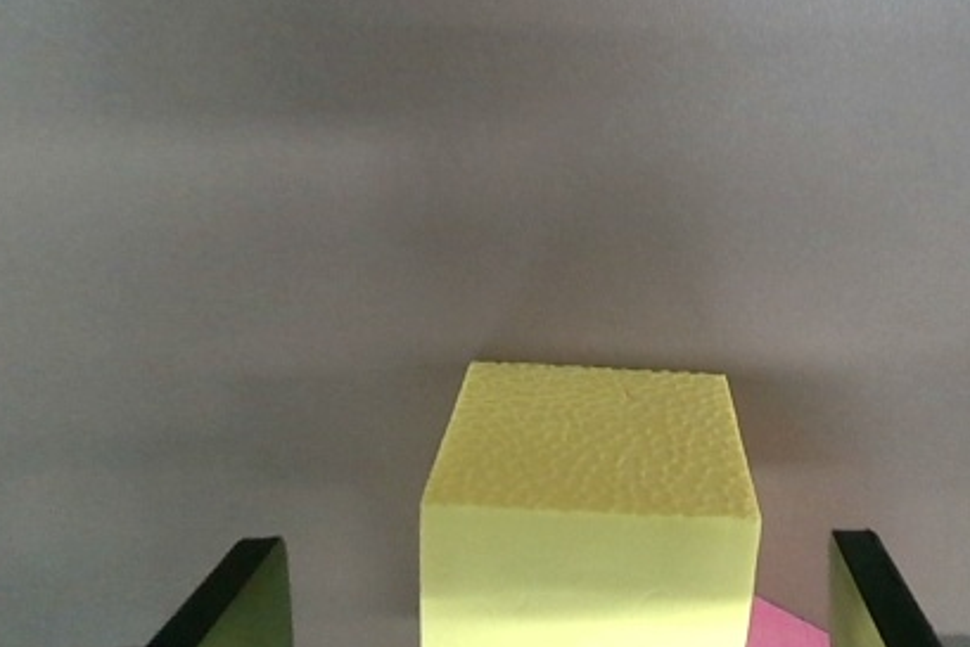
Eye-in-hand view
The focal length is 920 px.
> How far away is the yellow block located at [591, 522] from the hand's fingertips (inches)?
approx 0.3 in
